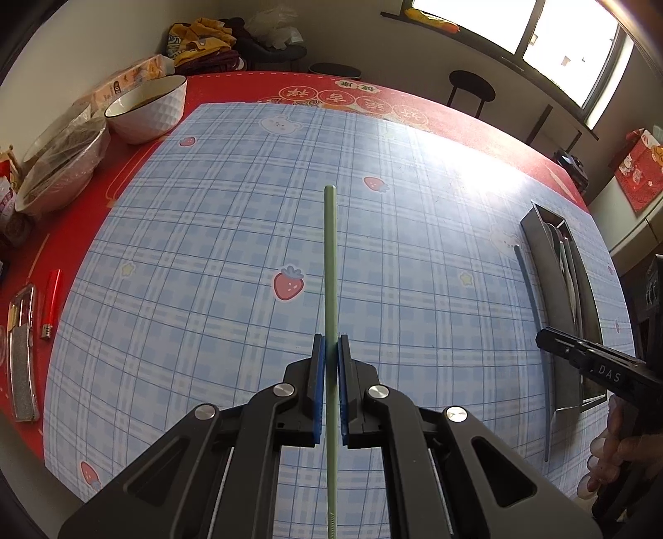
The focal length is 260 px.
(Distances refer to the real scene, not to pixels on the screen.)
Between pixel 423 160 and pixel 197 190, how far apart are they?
0.299m

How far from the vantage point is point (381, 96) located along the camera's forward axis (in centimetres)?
42.9

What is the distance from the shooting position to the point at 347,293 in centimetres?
20.8

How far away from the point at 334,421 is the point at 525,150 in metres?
0.740

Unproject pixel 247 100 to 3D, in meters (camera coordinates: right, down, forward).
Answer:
(-0.145, -0.309, 0.357)

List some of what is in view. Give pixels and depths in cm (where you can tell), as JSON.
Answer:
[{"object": "red lighter", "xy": [51, 303]}, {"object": "blue checked mat", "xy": [216, 232], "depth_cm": 21.9}, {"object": "pale green chopstick", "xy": [330, 265]}, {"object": "red tabletop", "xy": [257, 85], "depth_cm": 39.7}, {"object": "white bowl", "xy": [151, 110], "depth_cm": 23.4}]

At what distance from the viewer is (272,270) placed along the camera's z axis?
8.23 inches

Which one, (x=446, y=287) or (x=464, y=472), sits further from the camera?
(x=446, y=287)

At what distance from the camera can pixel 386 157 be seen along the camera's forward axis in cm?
30.8

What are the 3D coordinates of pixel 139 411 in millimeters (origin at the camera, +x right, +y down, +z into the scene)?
(-147, 105, 135)

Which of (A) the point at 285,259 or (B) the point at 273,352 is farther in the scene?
(A) the point at 285,259

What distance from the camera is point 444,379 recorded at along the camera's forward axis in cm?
18.1

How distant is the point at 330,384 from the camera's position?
4.44 inches

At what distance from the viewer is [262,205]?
0.241 m

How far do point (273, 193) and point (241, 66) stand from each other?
0.723 m

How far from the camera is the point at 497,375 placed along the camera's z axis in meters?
0.186

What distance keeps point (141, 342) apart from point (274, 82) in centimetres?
52.4
